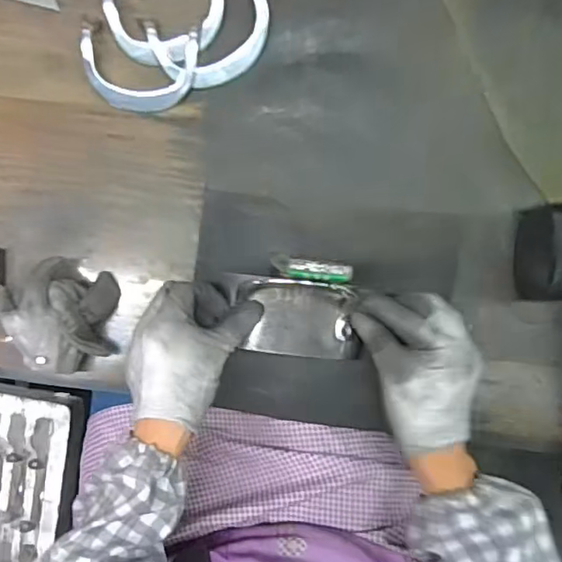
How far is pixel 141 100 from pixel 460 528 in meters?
0.41

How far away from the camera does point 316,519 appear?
510mm

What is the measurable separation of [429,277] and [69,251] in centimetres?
30.0

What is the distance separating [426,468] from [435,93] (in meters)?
0.28

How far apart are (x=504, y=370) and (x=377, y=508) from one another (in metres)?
0.17

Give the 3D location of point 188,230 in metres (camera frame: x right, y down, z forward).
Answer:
(-0.079, -0.040, 0.481)

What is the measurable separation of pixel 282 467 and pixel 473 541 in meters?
0.19

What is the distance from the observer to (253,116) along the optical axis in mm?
489

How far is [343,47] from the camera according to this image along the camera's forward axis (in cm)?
48.3

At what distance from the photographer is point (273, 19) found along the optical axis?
0.48 metres

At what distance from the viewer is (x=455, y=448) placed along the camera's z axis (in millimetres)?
430

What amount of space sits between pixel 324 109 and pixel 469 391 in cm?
24.4

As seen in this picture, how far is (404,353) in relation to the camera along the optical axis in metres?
0.44

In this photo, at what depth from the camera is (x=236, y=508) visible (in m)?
0.51

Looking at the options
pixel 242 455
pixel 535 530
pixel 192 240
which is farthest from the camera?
pixel 242 455

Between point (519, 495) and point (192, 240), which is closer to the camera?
point (519, 495)

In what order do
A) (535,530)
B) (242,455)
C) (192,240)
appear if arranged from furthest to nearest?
(242,455) → (192,240) → (535,530)

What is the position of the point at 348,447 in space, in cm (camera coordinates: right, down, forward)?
(6.3, 15.9, 53.1)

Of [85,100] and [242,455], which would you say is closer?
[85,100]

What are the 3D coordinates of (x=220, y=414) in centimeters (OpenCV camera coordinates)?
(-6.2, 13.8, 56.3)

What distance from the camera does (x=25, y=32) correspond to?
19.02 inches

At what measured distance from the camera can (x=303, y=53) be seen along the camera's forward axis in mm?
487

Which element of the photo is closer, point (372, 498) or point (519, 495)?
point (519, 495)
